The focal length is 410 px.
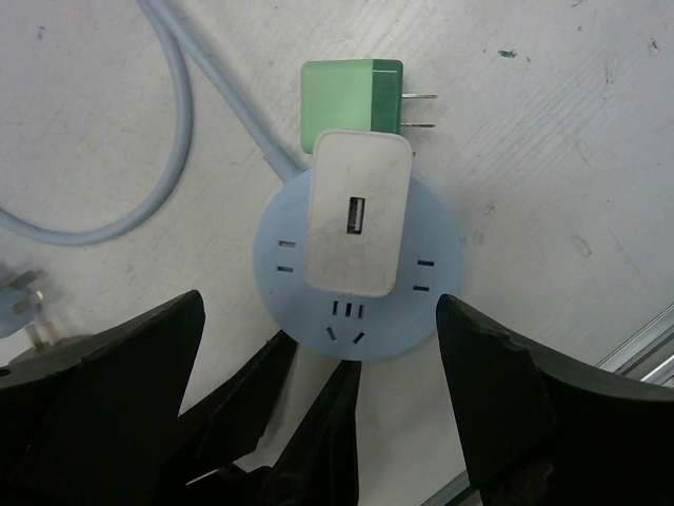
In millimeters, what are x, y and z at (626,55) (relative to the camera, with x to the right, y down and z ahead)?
(132, -93, 186)

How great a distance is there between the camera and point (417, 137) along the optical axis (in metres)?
0.205

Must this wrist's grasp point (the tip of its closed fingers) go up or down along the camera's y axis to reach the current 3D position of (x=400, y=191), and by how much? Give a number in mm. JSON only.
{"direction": "up", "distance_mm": 38}

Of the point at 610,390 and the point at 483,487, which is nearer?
the point at 610,390

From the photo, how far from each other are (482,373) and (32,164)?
25.8cm

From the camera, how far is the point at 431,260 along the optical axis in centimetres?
19.2

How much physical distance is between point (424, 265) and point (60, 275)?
216 mm

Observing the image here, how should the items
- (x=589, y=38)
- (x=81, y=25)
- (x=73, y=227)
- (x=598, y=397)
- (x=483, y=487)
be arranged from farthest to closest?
(x=73, y=227) → (x=81, y=25) → (x=589, y=38) → (x=483, y=487) → (x=598, y=397)

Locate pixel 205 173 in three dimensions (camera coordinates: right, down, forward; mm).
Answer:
(-71, -46, 222)

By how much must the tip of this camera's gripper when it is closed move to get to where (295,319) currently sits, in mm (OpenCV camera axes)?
(-15, 14, 59)

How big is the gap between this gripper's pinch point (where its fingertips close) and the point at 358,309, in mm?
56

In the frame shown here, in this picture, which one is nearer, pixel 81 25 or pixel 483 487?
pixel 483 487

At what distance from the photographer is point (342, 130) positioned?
0.128 metres

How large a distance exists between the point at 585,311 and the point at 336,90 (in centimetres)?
17.3

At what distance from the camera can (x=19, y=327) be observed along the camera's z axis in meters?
0.239

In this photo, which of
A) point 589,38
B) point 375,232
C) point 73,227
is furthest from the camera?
point 73,227

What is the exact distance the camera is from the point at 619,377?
0.079m

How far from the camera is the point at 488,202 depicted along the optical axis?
210mm

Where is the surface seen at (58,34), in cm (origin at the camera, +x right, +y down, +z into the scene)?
(-14.3, -11.6, 21.0)

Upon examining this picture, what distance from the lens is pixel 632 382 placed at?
75 millimetres

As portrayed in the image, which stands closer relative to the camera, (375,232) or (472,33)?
(375,232)

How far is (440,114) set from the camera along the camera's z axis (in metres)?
0.201

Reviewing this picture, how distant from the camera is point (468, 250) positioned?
0.715ft

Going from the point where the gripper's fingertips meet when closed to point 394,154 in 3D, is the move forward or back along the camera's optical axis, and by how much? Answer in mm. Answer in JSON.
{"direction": "back", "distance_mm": 21}

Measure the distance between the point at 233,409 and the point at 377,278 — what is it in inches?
4.67

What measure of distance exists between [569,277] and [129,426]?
0.693 feet

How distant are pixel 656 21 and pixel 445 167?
108 mm
